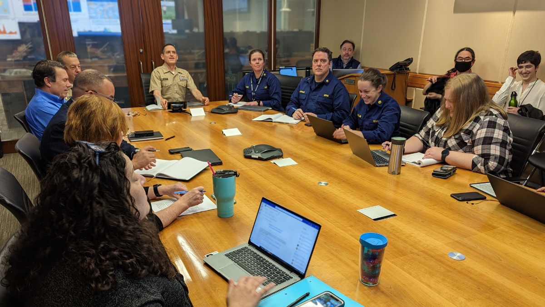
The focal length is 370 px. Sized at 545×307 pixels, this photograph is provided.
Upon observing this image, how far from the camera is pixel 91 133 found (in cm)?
179

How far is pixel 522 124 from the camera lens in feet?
8.15

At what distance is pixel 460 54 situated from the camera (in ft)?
15.0

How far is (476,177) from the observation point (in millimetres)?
2150

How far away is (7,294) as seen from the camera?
0.95 metres

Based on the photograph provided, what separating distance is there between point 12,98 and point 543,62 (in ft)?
21.7

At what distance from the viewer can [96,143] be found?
108 centimetres

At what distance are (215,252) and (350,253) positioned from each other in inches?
20.1

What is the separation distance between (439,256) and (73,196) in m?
1.22

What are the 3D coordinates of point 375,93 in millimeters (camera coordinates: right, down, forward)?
(847, -494, 3021)

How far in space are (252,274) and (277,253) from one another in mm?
109

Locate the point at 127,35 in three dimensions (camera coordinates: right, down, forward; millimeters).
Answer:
(-2130, -1732, 5402)

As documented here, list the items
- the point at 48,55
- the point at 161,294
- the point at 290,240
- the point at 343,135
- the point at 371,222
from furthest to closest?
the point at 48,55 → the point at 343,135 → the point at 371,222 → the point at 290,240 → the point at 161,294

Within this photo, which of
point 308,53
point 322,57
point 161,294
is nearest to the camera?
point 161,294

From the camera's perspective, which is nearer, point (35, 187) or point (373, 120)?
point (373, 120)

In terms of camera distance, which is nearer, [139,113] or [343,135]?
[343,135]

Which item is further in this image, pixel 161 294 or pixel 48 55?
pixel 48 55

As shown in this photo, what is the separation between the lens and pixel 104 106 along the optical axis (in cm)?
181

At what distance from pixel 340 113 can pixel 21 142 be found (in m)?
2.68

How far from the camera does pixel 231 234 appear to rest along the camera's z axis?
151 cm

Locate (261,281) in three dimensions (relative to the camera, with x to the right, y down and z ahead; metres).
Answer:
(-0.03, 0.36, 1.03)

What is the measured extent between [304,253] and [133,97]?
521cm

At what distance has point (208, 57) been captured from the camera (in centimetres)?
601
